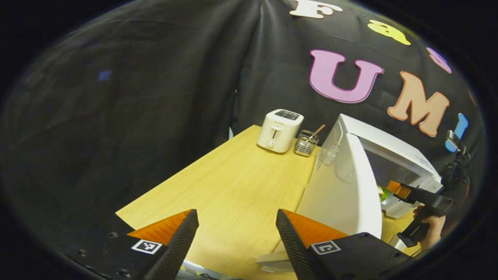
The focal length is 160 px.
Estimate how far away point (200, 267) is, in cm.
22.6
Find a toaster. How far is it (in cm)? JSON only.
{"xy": [279, 128], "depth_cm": 54.7}
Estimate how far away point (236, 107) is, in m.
0.821
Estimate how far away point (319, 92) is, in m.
0.617
